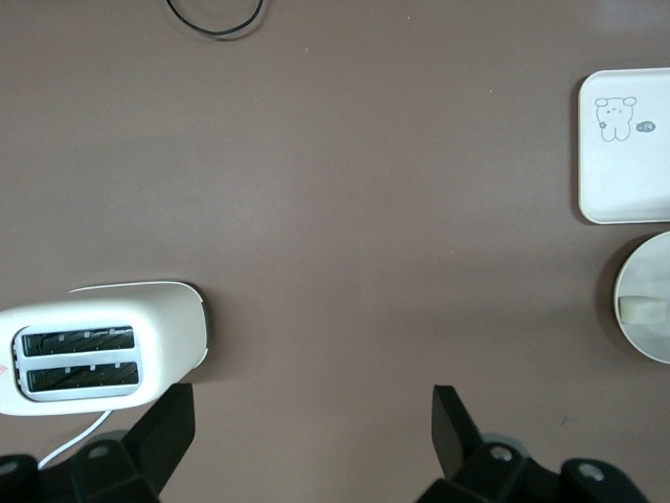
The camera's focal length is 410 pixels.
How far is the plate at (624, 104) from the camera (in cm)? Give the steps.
Real size ≈ 22.0 cm
Edges: (623, 70), (623, 222)
Size in pixels = 222 − 70 = 152 px
Depth = focal length × real size / size in pixels = 410 × 22.0 / 152 = 59.3 cm
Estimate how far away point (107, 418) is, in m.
0.617
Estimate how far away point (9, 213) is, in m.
0.602
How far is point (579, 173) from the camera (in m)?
0.594
